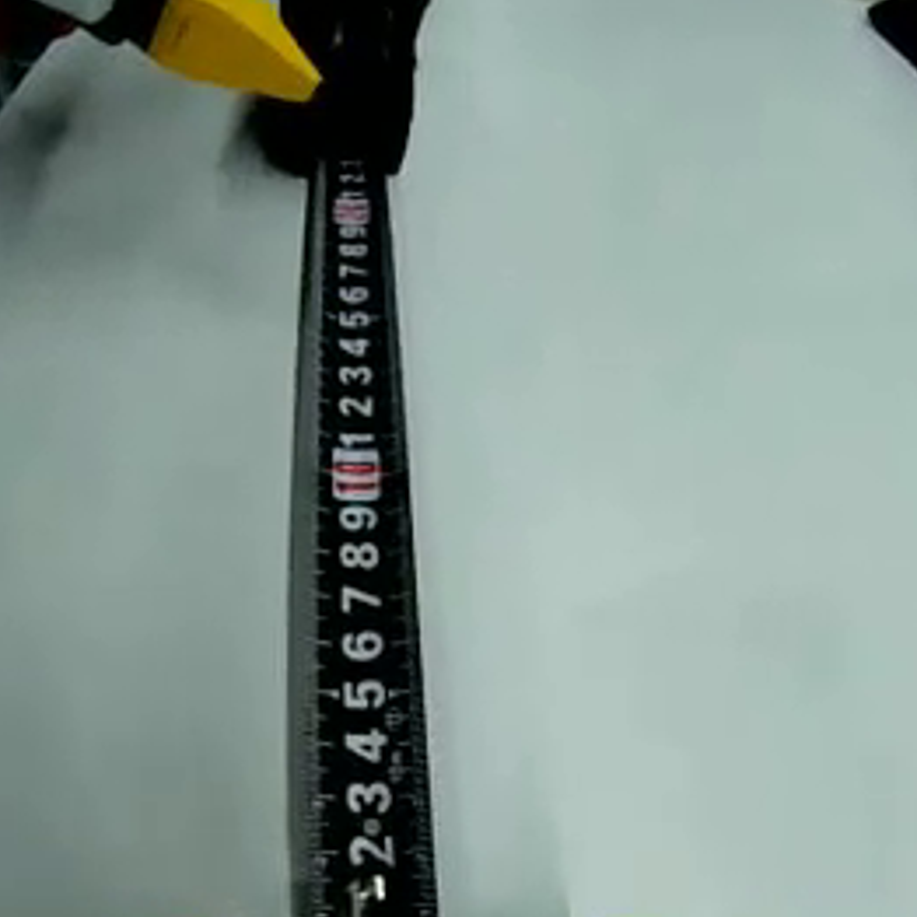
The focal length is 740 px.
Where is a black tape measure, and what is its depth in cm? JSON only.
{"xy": [365, 890], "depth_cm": 12.1}
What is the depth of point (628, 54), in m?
0.271
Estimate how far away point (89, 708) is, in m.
0.148
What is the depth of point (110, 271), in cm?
20.4
